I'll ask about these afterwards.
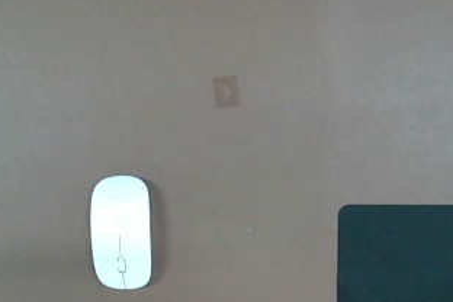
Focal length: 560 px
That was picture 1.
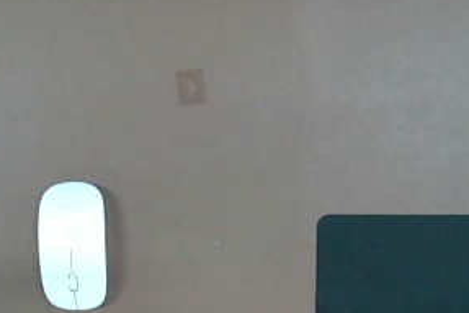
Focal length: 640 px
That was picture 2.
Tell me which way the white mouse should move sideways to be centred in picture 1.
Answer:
Right
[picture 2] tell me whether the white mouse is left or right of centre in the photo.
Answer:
Left
